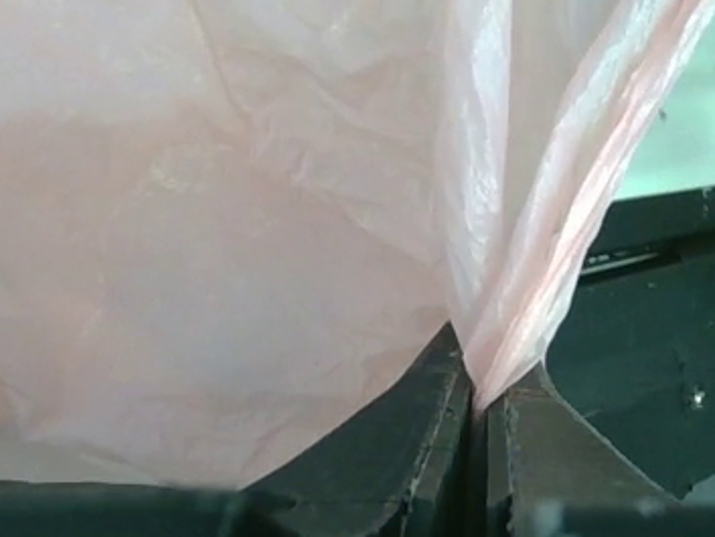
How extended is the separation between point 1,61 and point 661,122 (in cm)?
28.2

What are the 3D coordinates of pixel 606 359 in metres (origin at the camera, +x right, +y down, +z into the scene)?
(0.117, 0.043, 0.398)

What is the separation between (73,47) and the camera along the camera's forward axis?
0.231 metres

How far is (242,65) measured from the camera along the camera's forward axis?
243 millimetres

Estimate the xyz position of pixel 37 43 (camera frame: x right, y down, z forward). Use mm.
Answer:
(-76, -55, 228)

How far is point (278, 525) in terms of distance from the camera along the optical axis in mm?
41

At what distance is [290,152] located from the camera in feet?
0.801

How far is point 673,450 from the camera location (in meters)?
0.437

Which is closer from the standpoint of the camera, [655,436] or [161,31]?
[161,31]

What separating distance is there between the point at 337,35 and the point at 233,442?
117 millimetres

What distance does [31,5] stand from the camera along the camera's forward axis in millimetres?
227

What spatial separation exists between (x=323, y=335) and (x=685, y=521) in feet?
0.728

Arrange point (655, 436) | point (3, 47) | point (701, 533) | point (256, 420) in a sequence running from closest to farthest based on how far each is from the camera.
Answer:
point (701, 533) < point (3, 47) < point (256, 420) < point (655, 436)

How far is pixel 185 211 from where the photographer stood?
0.245 m

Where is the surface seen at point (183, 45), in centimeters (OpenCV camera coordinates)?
(-4.4, -5.9, 24.1)

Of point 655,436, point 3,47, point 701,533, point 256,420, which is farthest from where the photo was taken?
point 655,436

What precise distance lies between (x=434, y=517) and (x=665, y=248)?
366 millimetres

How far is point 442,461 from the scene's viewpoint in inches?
3.48

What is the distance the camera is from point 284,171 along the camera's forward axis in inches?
9.64

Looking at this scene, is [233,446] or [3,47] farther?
[233,446]

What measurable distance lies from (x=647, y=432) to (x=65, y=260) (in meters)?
0.295

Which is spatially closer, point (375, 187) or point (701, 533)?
point (701, 533)

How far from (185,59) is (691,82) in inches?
10.21
